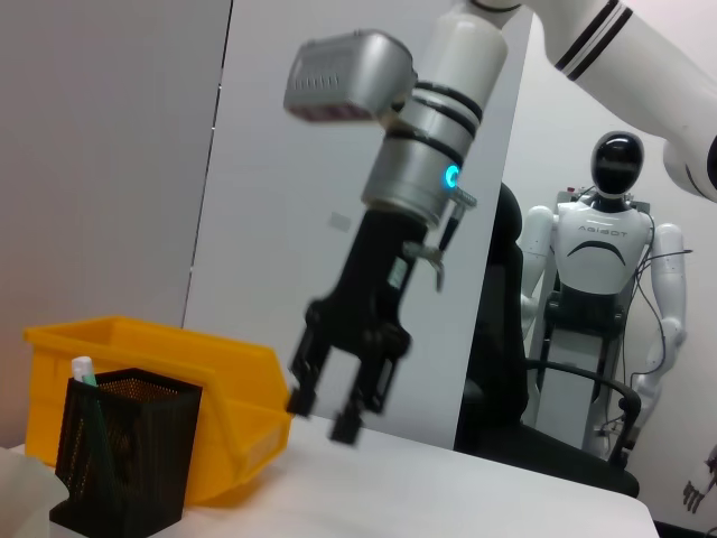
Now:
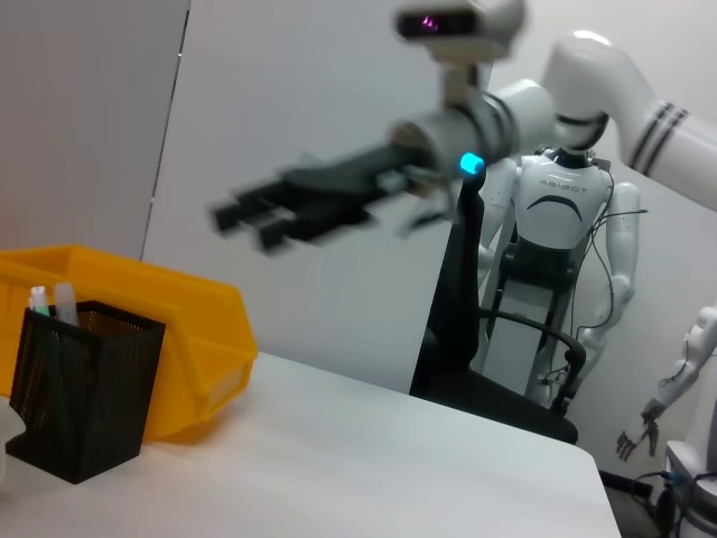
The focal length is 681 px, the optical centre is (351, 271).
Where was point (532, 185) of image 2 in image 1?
[571, 232]
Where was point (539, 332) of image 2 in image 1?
[591, 381]
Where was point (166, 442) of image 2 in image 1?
[207, 506]
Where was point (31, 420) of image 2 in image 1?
[73, 487]
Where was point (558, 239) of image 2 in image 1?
[602, 284]
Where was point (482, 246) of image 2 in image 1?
[524, 295]
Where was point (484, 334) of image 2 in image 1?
[534, 386]
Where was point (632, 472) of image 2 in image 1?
[702, 525]
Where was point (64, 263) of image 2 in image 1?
[108, 334]
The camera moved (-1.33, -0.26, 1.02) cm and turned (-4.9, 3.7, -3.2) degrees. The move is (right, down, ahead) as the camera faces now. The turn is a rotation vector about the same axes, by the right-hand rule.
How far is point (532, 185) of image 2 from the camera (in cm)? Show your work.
Same point in image 1: (571, 232)
Lens distortion: small
Without the rotation = (571, 232) rotated by (4.9, -3.7, 3.2) degrees = (528, 185)
Parallax in x = 528 - 532 = -4 px, too small to triangulate
Depth ~ 238.5 cm
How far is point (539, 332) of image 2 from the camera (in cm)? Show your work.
Same point in image 1: (591, 381)
Lens distortion: small
Without the rotation = (591, 381) rotated by (4.9, -3.7, 3.2) degrees = (536, 332)
Parallax in x = 536 - 539 = -3 px, too small to triangulate
Depth ~ 263.0 cm
